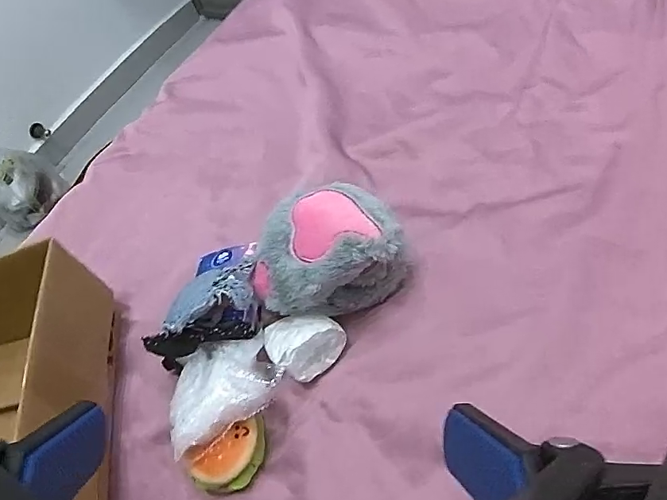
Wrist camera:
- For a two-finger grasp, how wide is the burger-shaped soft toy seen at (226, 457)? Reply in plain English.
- About 34 mm.
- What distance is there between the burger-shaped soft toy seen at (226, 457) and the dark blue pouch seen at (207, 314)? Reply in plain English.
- Around 85 mm, point to point.
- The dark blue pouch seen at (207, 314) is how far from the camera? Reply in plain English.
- That's 348 mm.
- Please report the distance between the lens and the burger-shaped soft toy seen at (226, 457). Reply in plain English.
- Looks like 319 mm.
